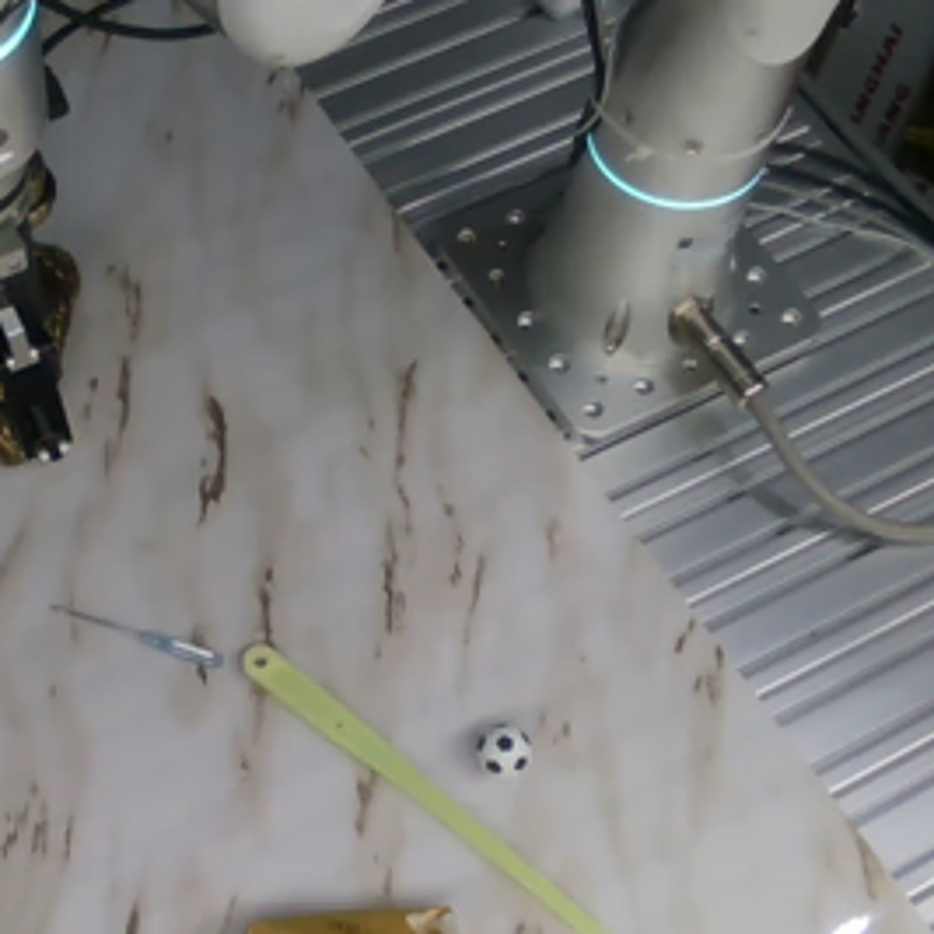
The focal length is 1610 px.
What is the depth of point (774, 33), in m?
0.949
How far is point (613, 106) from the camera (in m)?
1.057
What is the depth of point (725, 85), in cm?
98.9
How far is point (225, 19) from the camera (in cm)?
64.4
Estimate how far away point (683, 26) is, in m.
0.970
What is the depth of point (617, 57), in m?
1.039
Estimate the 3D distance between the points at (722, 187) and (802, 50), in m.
0.110
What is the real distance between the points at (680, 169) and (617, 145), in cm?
4.6
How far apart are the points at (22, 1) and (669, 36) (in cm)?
46.4
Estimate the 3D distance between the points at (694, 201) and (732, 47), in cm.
13.6
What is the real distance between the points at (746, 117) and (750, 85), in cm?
2.9
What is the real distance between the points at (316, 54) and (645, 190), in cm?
47.8
